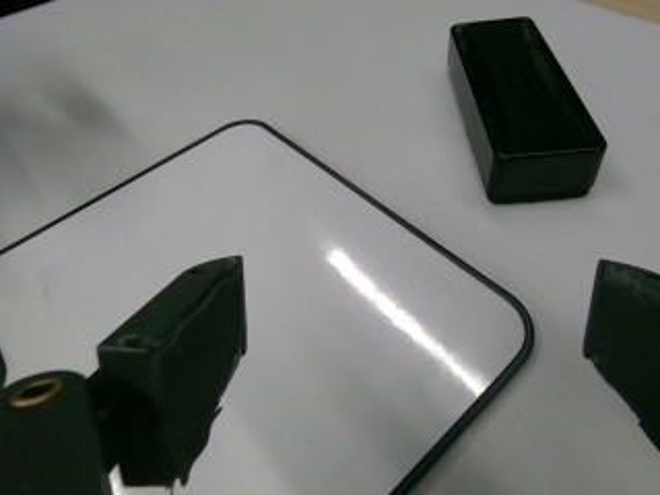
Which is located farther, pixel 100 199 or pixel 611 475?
pixel 100 199

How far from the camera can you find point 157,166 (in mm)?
257

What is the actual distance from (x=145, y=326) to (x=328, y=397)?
99mm

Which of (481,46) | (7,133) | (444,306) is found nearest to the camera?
(444,306)

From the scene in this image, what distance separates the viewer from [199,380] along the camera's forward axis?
76 mm

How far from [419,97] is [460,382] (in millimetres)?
176

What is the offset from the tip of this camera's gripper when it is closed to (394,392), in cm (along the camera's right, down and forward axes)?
(0.3, 4.4, 4.2)

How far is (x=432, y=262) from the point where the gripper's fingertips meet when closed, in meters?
0.076

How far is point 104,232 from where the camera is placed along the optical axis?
0.228 m

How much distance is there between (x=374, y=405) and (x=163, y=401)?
0.099 m

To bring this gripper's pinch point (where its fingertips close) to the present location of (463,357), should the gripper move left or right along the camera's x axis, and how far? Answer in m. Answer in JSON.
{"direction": "right", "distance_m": 0.028}

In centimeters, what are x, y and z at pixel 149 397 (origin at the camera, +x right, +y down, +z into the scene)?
(-2.5, 2.1, 6.6)

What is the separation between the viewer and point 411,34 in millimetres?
311

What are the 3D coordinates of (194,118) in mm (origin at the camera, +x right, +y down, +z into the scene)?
(-83, -80, 285)

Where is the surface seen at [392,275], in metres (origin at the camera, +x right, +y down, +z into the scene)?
(0.026, 0.011, 0.183)

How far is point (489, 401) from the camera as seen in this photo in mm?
147

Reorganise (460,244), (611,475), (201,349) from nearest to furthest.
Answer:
(201,349)
(611,475)
(460,244)

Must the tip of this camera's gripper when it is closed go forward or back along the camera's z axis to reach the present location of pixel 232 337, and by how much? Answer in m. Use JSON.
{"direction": "back", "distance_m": 0.024}

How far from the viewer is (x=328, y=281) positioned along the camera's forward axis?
187 mm

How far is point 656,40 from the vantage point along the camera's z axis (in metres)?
0.266

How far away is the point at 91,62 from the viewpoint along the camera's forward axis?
0.353 m

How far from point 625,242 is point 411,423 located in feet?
0.392

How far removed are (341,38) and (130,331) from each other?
0.302 m

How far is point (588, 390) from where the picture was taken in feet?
0.473

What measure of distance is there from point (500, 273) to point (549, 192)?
0.159 feet

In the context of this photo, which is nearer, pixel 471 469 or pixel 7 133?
pixel 471 469

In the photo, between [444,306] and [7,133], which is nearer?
[444,306]
